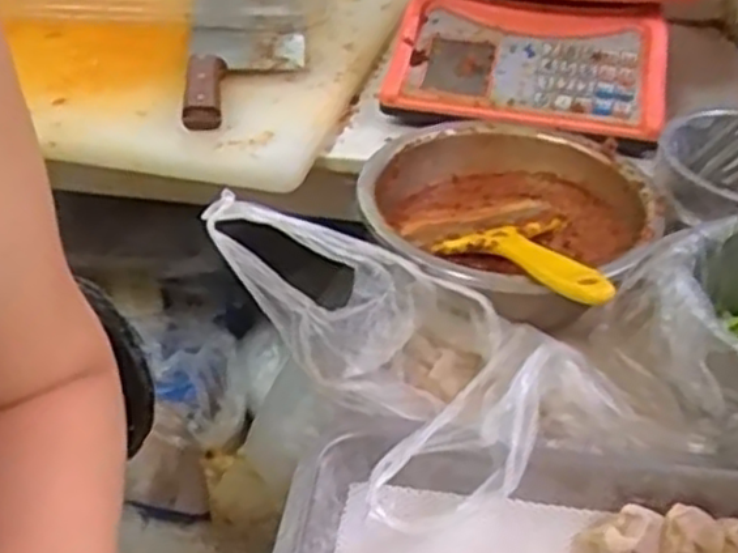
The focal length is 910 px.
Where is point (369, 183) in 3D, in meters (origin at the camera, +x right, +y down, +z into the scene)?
(0.000, -0.063, 0.614)

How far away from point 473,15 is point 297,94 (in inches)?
6.32

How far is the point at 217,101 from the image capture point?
28.54 inches

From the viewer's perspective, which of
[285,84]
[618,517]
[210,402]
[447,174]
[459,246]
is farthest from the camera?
[210,402]

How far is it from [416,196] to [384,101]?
14.3 centimetres

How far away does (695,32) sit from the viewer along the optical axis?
0.969m

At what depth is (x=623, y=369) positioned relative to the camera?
0.511 m

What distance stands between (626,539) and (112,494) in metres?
0.241

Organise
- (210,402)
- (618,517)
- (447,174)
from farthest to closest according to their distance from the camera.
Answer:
(210,402) → (447,174) → (618,517)

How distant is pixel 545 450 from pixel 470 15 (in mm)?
416

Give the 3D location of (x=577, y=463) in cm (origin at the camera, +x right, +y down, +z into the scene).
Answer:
(10.6, 9.4, 45.8)

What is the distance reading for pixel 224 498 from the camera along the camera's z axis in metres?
1.149

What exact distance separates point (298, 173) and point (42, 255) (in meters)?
0.375

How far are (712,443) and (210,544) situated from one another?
873mm

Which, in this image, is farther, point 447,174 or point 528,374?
point 447,174

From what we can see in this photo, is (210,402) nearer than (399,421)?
No

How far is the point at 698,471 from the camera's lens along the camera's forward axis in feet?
1.496

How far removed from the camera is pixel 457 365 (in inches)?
21.45

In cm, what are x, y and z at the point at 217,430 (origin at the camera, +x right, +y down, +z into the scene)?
(-17.7, 18.0, 107.6)

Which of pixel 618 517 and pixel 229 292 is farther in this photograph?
pixel 229 292

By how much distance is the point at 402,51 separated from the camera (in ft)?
2.521

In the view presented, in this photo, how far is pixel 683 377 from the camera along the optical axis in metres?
0.477

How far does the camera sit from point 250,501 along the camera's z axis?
113.5 cm
